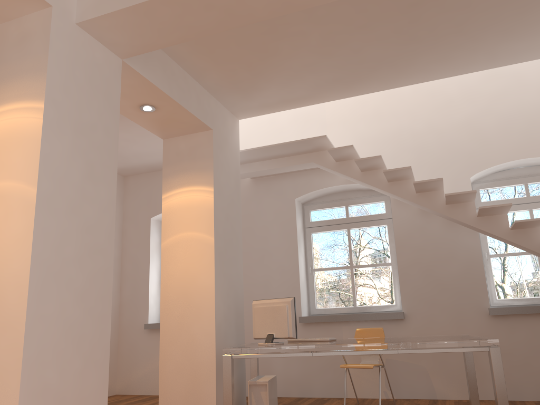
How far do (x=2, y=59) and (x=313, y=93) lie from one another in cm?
310

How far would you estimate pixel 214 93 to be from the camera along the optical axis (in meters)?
5.09

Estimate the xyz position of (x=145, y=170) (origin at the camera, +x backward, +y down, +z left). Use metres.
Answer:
(-7.49, -0.52, 2.00)

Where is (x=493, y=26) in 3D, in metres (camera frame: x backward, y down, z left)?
(-4.12, -1.55, -1.97)

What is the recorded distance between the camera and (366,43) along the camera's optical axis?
14.1ft

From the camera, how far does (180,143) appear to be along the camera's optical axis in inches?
204

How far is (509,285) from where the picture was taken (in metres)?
7.28

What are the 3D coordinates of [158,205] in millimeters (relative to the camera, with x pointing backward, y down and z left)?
(-7421, 54, 1770)

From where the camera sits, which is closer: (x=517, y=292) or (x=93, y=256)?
(x=93, y=256)

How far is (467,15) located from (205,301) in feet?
11.5

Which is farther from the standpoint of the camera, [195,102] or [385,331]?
[385,331]

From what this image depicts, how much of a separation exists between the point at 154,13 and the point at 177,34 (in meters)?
0.26

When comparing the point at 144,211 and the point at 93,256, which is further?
the point at 144,211

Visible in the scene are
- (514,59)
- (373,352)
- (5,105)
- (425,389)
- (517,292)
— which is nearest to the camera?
(5,105)

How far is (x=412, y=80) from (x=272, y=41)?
1.71 m

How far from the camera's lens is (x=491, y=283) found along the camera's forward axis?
579 cm

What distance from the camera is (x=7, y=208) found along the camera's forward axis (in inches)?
109

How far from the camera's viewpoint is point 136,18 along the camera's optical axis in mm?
3190

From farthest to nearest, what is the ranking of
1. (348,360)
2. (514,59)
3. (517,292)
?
(517,292)
(348,360)
(514,59)

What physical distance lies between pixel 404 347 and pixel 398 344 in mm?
53

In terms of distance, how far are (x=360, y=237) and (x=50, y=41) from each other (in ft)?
20.7

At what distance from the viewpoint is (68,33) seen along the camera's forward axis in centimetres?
314

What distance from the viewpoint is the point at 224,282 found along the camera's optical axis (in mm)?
4856
